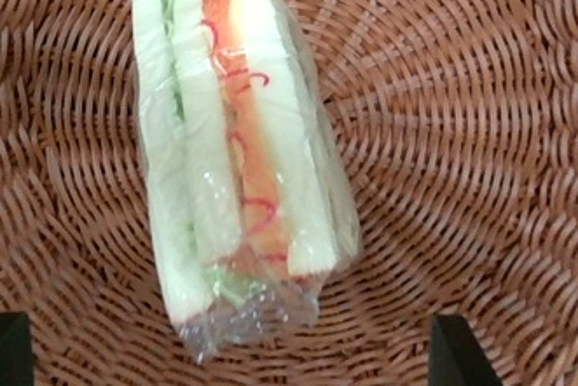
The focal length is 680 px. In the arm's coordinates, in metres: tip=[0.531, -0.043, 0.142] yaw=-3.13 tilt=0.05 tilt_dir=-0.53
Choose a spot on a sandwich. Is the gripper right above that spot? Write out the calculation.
Sandwich: pixel (234, 126)
Where the gripper would land: (239, 310)
Error right in the image ≈ -0.004 m
Error up in the image ≈ 0.043 m
Image right, in the arm's axes = (cos(yaw), sin(yaw)) = (cos(-3.13), sin(-3.13)) = (-1.000, -0.012)
Image up, in the arm's axes = (-sin(yaw), cos(yaw)) = (0.012, -1.000)
Move = error right × image right + error up × image up = -0.004 × (-1.000, -0.012) + 0.043 × (0.012, -1.000) = (0.005, -0.043) m
Target = tip + move = (0.531, -0.043) + (0.005, -0.043) = (0.536, -0.086) m
Length of the move = √(0.005² + (-0.043)²) = 0.043 m
Lined up (within 0.02 m)? 0.043 ≥ 0.02, so no
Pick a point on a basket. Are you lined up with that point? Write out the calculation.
Basket: pixel (509, 30)
Where the gripper would land: (239, 310)
Error right in the image ≈ 0.099 m
Error up in the image ≈ 0.066 m
Image right, in the arm's axes = (cos(yaw), sin(yaw)) = (cos(-3.13), sin(-3.13)) = (-1.000, -0.012)
Image up, in the arm's axes = (-sin(yaw), cos(yaw)) = (0.012, -1.000)
Move = error right × image right + error up × image up = 0.099 × (-1.000, -0.012) + 0.066 × (0.012, -1.000) = (-0.098, -0.067) m
Target = tip + move = (0.531, -0.043) + (-0.098, -0.067) = (0.433, -0.110) m
Length of the move = √((-0.098)² + (-0.067)²) = 0.119 m
Lined up (within 0.02 m)? 0.119 ≥ 0.02, so no
